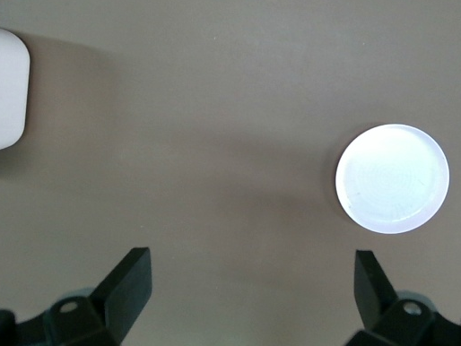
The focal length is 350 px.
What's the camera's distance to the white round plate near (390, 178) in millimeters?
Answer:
587 mm
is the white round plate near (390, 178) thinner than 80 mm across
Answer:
no
